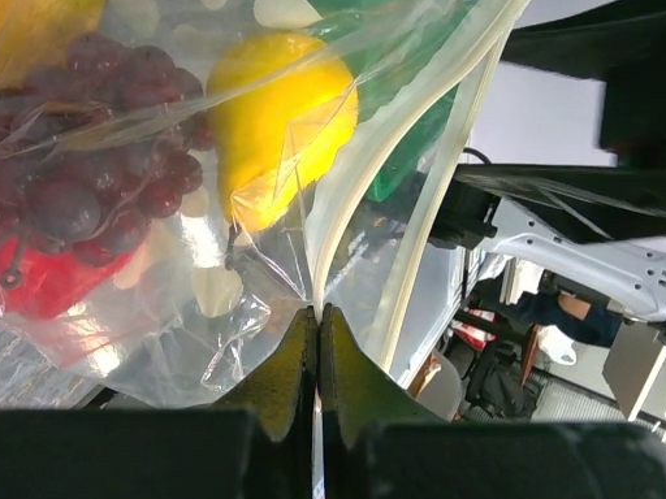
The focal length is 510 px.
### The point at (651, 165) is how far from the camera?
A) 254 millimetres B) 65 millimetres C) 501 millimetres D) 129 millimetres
A

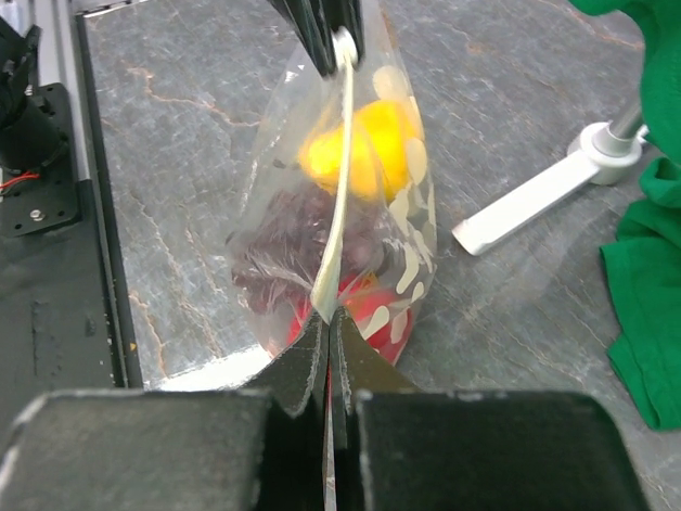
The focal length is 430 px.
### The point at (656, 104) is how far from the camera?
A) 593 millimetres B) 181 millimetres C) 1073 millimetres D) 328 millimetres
B

